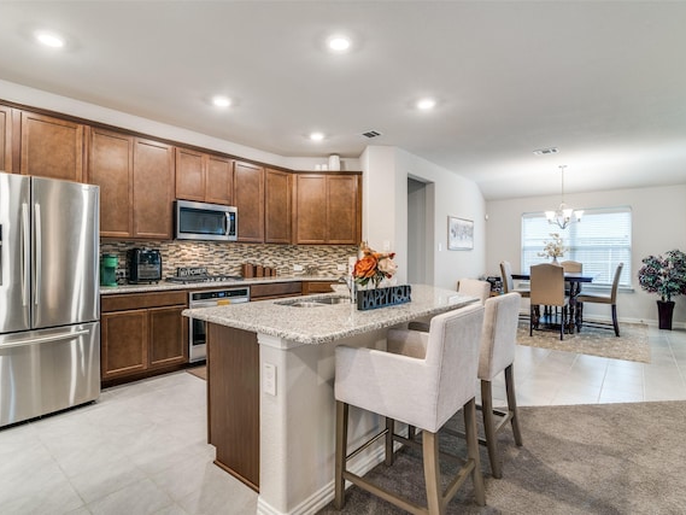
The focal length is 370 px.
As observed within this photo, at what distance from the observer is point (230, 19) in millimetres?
2159

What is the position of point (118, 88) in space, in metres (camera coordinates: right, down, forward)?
(-1.84, -1.39, 3.00)

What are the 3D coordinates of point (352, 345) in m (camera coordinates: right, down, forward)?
(0.05, 0.47, 2.00)

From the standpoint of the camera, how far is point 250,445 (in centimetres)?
183

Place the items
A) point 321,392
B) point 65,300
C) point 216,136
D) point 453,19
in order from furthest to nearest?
point 216,136 → point 65,300 → point 453,19 → point 321,392

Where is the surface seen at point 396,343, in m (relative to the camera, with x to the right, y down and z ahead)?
(0.29, 0.48, 2.11)

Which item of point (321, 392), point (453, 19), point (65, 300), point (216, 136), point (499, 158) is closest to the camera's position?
point (321, 392)

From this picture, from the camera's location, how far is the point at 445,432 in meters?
2.31

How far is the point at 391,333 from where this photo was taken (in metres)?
2.15

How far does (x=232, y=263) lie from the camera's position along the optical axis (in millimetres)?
4706

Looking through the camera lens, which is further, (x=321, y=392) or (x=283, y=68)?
(x=283, y=68)

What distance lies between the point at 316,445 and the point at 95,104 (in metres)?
3.49

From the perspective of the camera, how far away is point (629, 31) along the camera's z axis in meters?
2.35

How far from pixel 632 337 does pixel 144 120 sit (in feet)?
22.3

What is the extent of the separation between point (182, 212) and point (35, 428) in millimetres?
2160

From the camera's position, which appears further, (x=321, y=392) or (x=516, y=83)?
(x=516, y=83)

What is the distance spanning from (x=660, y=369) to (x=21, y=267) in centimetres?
570

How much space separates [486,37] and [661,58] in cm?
133

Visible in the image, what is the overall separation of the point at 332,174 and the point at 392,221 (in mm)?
1048

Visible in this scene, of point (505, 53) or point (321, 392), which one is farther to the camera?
point (505, 53)

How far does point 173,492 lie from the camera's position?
1821 mm

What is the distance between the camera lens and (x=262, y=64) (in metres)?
2.67

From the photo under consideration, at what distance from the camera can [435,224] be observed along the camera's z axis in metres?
5.90
